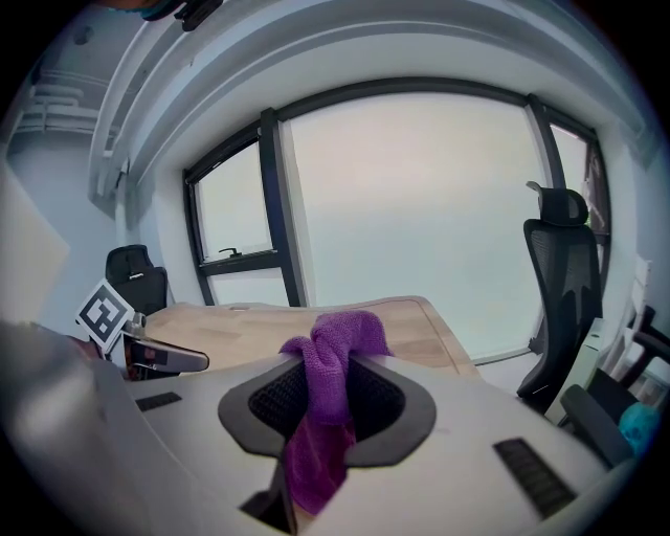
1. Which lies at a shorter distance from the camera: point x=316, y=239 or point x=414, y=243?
Point x=414, y=243
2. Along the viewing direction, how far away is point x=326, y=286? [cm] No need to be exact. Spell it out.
Ninety-two centimetres
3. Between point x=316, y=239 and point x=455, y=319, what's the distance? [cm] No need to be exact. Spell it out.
Ninety-two centimetres
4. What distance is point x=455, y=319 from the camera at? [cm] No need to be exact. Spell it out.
Seventy-five centimetres
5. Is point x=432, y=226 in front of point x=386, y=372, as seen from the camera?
Nope
